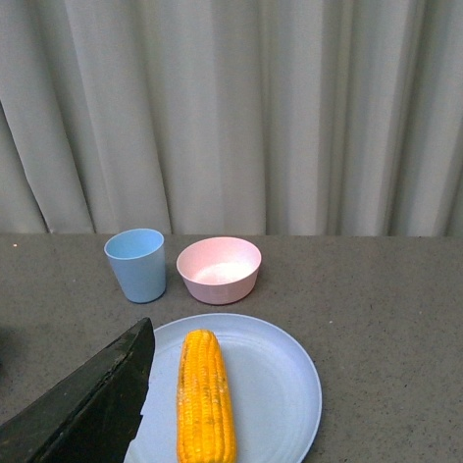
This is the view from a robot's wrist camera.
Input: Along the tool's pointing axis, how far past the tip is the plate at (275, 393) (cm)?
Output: approximately 19.5cm
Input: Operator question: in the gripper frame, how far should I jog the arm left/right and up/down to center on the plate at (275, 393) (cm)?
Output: left 0.9cm, then down 27.1cm
